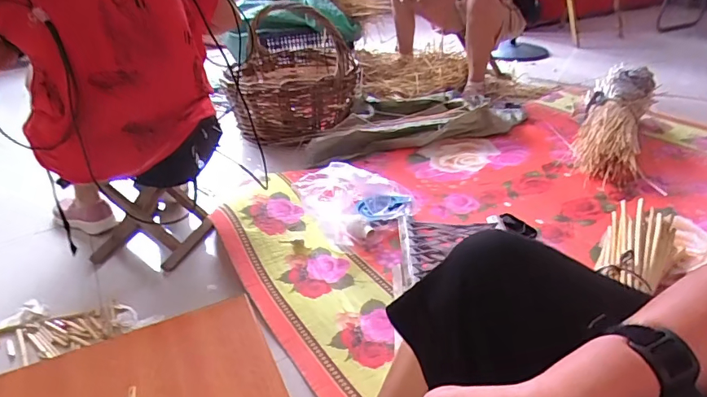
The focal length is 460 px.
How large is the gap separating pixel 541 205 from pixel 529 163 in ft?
0.850

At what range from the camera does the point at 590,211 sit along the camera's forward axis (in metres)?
1.272

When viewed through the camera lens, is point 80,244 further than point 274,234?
Yes

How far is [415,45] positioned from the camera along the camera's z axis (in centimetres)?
278.3

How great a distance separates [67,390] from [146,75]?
62.3 centimetres

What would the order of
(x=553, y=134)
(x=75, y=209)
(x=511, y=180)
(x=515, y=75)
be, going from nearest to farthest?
(x=75, y=209) < (x=511, y=180) < (x=553, y=134) < (x=515, y=75)

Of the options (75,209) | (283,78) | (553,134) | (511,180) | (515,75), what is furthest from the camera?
(515,75)

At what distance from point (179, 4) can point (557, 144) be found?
1321mm

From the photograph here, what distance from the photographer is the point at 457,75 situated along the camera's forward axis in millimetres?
2122

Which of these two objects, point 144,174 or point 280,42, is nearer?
point 144,174

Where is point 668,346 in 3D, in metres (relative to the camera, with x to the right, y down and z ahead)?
(0.208, 0.097, 0.302)

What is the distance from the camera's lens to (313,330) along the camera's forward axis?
3.114 feet

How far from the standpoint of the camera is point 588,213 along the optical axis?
127.0 cm

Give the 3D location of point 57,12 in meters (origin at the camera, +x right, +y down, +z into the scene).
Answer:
(-0.531, -0.334, 0.822)

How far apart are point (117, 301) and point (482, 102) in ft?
5.054

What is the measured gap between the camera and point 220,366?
0.624m

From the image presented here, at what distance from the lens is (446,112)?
1.813m

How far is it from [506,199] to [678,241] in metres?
0.432

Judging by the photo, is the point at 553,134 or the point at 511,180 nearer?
the point at 511,180

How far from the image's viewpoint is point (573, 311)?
1.470 feet

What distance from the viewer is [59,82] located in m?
0.873

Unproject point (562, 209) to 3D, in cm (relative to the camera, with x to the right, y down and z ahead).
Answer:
(59.2, 3.1, 129.8)

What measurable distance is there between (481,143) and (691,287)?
4.397 ft
